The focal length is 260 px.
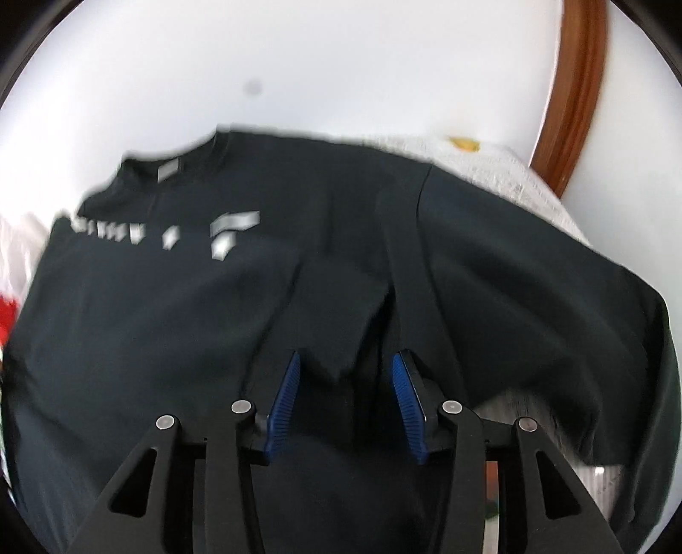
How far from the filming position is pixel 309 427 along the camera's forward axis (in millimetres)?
112

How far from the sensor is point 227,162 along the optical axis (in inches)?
10.26

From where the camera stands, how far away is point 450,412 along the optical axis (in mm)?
72

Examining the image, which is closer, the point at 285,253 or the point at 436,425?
the point at 436,425

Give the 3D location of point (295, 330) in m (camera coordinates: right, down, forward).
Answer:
(-0.026, 0.021, 0.136)

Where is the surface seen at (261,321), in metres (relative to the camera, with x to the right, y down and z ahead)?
(-0.046, 0.017, 0.140)

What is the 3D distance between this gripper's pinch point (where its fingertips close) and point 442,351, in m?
0.047

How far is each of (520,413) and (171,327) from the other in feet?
0.713

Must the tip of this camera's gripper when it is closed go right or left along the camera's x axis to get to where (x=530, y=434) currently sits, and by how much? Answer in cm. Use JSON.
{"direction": "right", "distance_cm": 5.6}

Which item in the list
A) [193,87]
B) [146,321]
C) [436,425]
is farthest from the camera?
[193,87]

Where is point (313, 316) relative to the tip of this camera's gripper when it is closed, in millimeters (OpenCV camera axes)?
(-18, -22, 10)

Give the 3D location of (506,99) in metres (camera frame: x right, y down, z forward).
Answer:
(0.224, -0.264, 0.245)

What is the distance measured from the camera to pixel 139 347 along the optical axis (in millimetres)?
133

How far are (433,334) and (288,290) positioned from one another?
3.25 inches

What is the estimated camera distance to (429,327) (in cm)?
12.9

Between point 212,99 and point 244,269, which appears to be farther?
point 212,99

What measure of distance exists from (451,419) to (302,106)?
0.339 meters

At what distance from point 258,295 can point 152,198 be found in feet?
0.806

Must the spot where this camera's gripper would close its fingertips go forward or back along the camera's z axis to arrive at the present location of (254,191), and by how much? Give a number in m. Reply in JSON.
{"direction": "forward", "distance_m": 0.105}

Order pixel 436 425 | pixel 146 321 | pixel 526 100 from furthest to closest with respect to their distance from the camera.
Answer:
pixel 526 100, pixel 146 321, pixel 436 425

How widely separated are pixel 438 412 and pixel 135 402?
0.540ft

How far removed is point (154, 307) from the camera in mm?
149

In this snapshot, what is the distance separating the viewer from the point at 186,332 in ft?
0.452

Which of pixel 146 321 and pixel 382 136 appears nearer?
pixel 146 321

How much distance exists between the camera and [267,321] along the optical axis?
0.139 m

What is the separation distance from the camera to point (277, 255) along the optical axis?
15.8 centimetres
